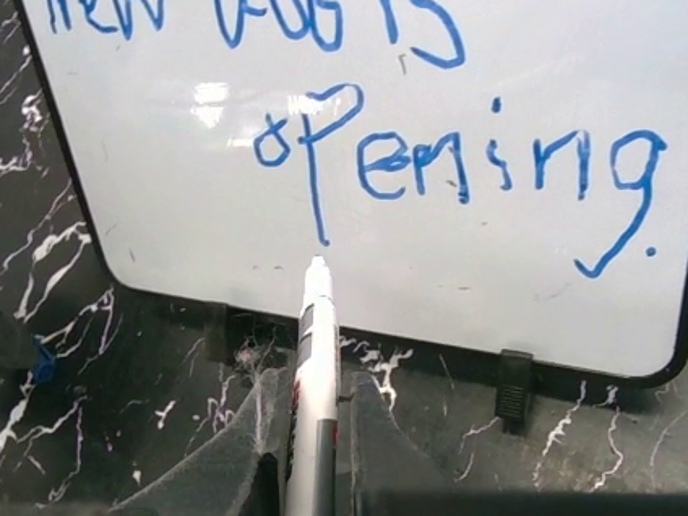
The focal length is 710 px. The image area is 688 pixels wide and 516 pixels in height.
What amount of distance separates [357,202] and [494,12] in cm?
9.3

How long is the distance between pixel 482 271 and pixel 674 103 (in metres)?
0.095

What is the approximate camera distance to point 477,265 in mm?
284

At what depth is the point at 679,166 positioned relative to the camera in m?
0.233

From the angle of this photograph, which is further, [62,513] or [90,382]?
[90,382]

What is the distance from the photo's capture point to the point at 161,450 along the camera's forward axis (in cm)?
36.5

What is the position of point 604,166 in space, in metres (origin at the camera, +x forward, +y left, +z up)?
(0.244, -0.090, 0.032)

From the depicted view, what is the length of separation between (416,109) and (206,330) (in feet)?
0.613

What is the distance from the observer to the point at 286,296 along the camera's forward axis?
340 millimetres

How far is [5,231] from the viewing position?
1.586ft

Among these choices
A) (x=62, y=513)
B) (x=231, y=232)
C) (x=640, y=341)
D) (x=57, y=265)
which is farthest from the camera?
(x=57, y=265)

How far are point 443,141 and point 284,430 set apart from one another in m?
0.181

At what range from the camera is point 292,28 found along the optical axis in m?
0.272

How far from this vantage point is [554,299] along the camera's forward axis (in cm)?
27.5

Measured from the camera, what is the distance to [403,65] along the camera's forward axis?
0.851 ft

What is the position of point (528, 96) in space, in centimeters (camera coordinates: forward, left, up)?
(24.5, -6.4, 5.5)

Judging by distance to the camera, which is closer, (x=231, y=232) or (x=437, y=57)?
(x=437, y=57)

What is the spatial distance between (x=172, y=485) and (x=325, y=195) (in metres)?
0.225

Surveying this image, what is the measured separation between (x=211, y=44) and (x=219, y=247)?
9.7 centimetres

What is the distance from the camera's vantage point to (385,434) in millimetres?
102

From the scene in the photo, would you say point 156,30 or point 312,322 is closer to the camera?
point 312,322

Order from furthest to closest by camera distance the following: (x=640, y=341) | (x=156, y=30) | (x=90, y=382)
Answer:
1. (x=90, y=382)
2. (x=156, y=30)
3. (x=640, y=341)

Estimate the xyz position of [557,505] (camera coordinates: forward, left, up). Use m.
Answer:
(0.032, -0.010, -0.012)
